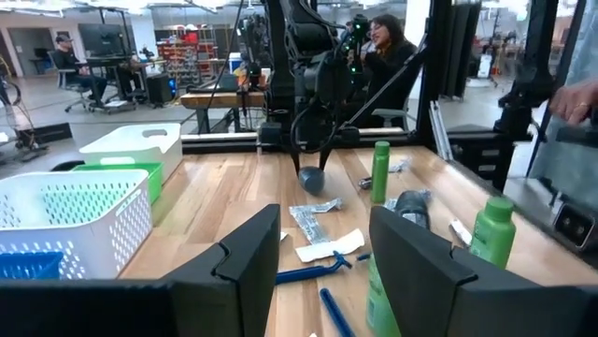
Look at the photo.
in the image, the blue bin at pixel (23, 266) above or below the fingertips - Below.
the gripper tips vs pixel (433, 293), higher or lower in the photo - Higher.
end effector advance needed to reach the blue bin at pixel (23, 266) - 15cm.
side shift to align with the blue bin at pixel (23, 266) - Left 29cm.
